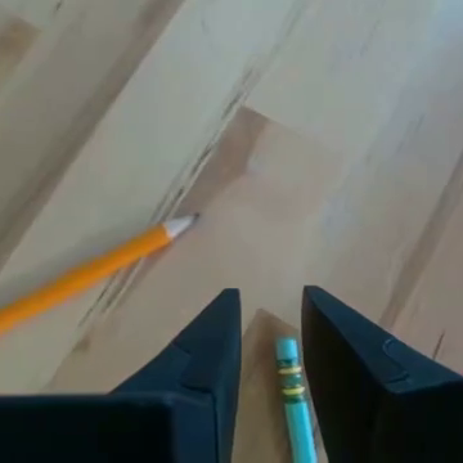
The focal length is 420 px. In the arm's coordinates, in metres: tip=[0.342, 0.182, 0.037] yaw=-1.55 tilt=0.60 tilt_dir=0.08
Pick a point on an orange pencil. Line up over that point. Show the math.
Orange pencil: at (1, 320)
Spot straight below the gripper: (262, 314)
Offset right in the image ≈ -0.090 m
Offset up in the image ≈ -0.004 m
Image right, in the arm's axes = (cos(yaw), sin(yaw)) = (cos(-1.55), sin(-1.55)) = (0.021, -1.000)
Image up, in the arm's axes = (-sin(yaw), cos(yaw)) = (1.000, 0.021)
Move = offset right × image right + offset up × image up = -0.090 × (0.021, -1.000) + (-0.004) × (1.000, 0.021) = (-0.006, 0.090) m
Target = tip + move = (0.342, 0.182) + (-0.006, 0.090) = (0.336, 0.272) m
Distance to move = √((-0.006)² + 0.090²) = 0.090 m
Lined up already (within 0.02 m)? 0.090 ≥ 0.02, so no
